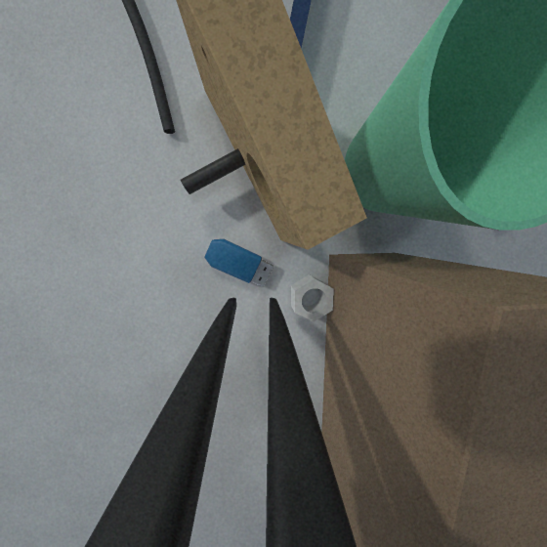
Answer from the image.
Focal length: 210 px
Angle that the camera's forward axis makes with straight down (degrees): 14
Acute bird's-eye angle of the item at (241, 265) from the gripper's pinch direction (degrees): 26
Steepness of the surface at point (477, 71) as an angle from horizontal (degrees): 81
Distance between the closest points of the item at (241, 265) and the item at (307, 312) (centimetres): 1.8
